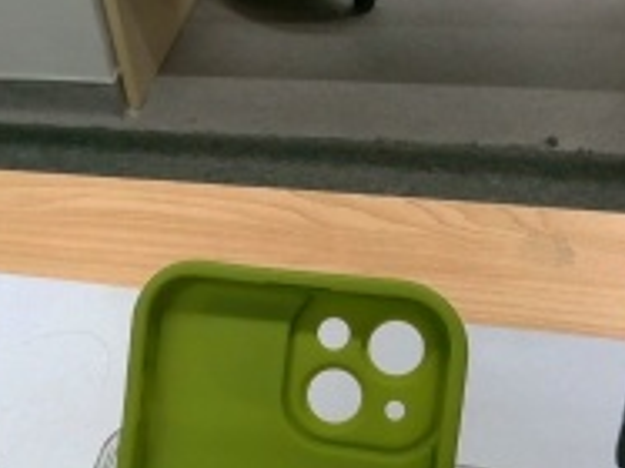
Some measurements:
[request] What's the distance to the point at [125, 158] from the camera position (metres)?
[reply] roughly 1.44 metres
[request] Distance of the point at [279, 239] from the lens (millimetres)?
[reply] roughly 360 millimetres
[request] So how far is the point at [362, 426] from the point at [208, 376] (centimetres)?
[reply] roughly 4 centimetres
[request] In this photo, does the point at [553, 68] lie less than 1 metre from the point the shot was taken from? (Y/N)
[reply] N
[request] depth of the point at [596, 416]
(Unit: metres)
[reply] roughly 0.26 metres
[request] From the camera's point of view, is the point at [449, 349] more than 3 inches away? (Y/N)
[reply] Y
